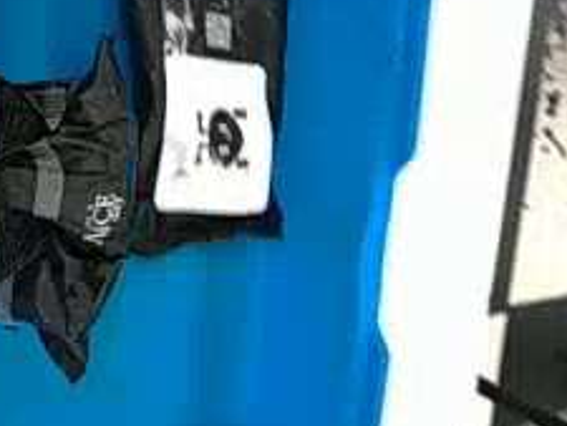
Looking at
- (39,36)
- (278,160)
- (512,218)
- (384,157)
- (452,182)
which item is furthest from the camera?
(512,218)

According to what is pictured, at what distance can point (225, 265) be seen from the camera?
28.4 cm

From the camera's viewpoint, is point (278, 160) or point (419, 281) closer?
point (278, 160)

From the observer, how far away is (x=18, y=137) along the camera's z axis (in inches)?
6.02

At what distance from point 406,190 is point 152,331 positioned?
0.18 meters

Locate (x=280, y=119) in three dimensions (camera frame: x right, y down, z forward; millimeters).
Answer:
(-2, -46, 270)

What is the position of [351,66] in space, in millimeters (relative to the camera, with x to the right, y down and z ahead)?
(29, -65, 243)

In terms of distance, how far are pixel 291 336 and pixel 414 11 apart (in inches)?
6.41

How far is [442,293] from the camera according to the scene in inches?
15.42

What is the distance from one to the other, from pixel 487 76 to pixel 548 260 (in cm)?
168.2

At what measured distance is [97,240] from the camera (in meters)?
0.19

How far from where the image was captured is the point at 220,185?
0.763 feet

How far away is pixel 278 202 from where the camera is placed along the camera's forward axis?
0.28 meters

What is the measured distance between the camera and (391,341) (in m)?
0.37

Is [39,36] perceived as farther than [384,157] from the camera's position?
No

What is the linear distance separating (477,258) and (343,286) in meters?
0.18

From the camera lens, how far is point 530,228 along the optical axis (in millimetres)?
1785

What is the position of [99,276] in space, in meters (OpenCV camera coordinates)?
(-0.070, 0.024, 0.201)

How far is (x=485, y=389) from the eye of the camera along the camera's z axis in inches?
64.90

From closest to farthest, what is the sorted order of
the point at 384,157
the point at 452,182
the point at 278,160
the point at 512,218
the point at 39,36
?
the point at 39,36 < the point at 384,157 < the point at 278,160 < the point at 452,182 < the point at 512,218

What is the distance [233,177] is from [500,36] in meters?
0.24

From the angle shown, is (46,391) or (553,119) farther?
(553,119)

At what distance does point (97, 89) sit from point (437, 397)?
0.34 meters
